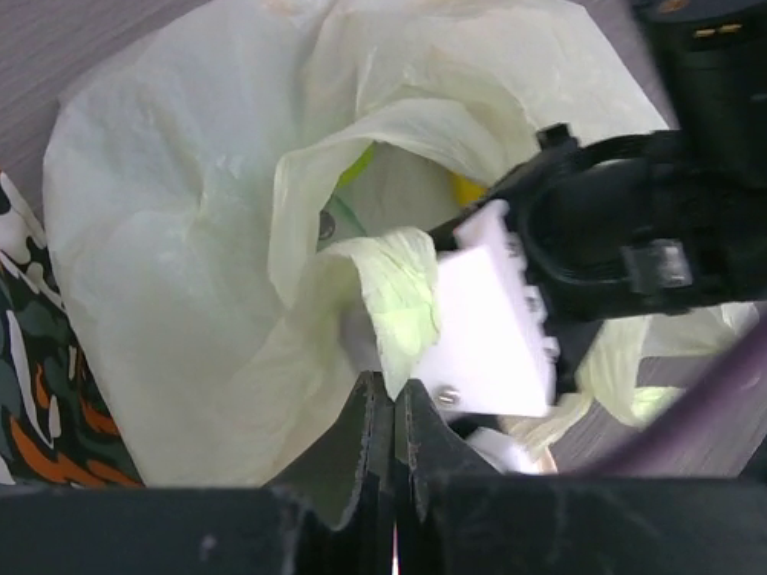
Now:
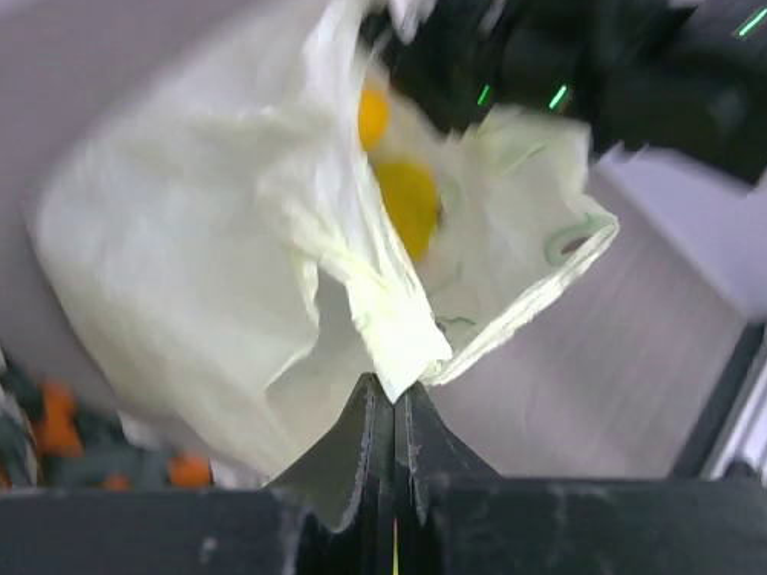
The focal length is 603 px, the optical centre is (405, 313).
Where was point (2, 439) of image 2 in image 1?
[36, 326]
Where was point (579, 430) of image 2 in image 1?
[671, 380]
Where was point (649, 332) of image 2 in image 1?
hidden
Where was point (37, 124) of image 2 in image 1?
out of view
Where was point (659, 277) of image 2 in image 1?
out of view
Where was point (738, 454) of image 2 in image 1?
out of view
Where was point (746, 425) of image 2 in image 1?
out of view
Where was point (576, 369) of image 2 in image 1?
hidden
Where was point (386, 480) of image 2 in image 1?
on the gripper
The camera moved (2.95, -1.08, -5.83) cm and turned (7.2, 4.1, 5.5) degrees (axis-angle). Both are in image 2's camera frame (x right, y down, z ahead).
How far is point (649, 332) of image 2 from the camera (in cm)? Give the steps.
In image 1: hidden, so can't triangulate
Depth ≈ 62.4 cm
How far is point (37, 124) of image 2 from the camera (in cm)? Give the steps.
In image 1: out of view, so can't triangulate
Depth ≈ 46.1 cm
